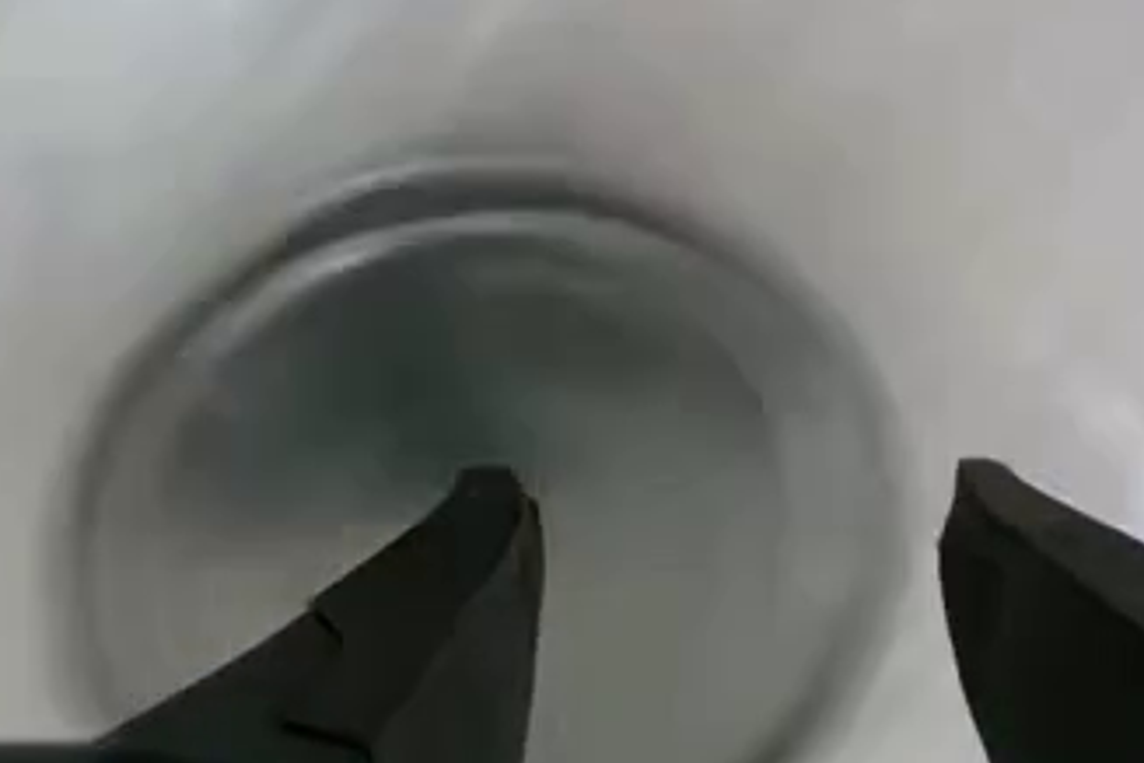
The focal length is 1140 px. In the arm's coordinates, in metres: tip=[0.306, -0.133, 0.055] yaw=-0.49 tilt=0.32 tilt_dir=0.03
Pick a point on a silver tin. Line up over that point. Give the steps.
Silver tin: pixel (641, 498)
Going straight down, the gripper lands at: (643, 433)
Offset right in the picture ≈ -0.001 m
Offset up in the picture ≈ -0.009 m
Picture right, in the arm's axes = (cos(yaw), sin(yaw)) = (cos(-0.49), sin(-0.49)) = (0.882, -0.471)
Picture up, in the arm's axes = (-sin(yaw), cos(yaw)) = (0.471, 0.882)
Move = offset right · picture right + offset up · picture up = -0.001 · (0.882, -0.471) + (-0.009) · (0.471, 0.882) = (-0.005, -0.007) m
Goal = tip + move = (0.306, -0.133) + (-0.005, -0.007) = (0.301, -0.140) m
Distance to move = √((-0.005)² + (-0.007)²) = 0.009 m
Lined up to begin with (within 0.02 m)? 0.009 < 0.02, so yes
